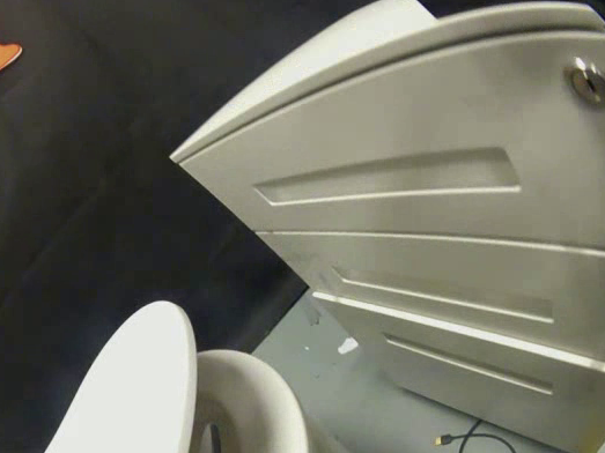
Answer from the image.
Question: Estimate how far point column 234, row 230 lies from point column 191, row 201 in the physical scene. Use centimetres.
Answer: About 16.1 cm.

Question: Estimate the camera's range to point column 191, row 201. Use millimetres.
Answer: The depth is 1012 mm.

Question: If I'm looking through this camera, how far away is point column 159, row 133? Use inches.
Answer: Point column 159, row 133 sits about 37.8 in away.

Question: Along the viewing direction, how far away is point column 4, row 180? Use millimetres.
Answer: Around 712 mm.

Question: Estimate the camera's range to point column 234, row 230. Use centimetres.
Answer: The depth is 109.1 cm.

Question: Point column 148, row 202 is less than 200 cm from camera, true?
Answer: yes

